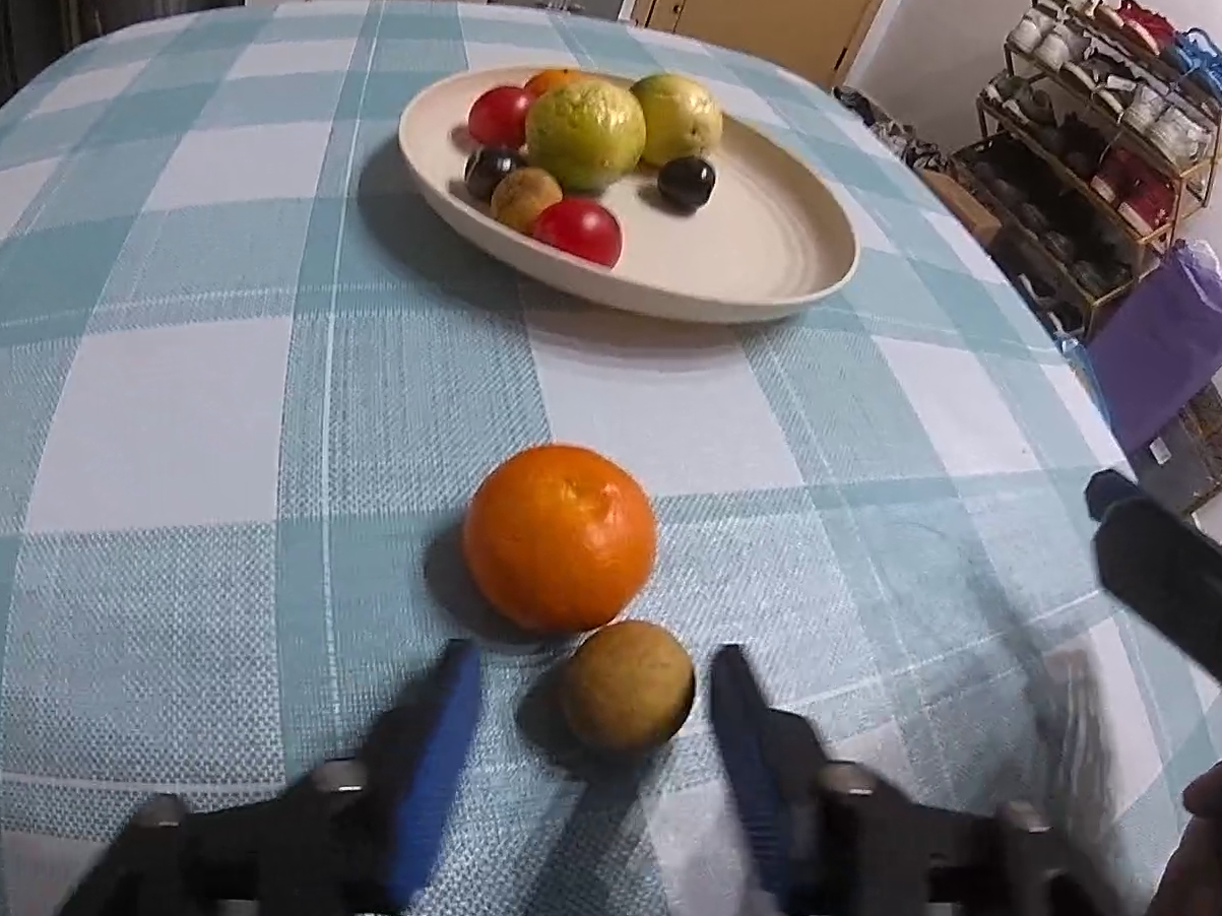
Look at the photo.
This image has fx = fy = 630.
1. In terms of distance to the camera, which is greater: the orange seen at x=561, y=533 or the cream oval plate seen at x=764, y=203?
I'd go with the cream oval plate.
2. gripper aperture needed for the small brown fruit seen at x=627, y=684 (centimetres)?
2.9 cm wide.
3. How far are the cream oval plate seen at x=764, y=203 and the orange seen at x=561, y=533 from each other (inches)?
Best guess: 9.3 in.
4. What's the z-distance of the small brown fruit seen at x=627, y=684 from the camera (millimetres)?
114 mm.
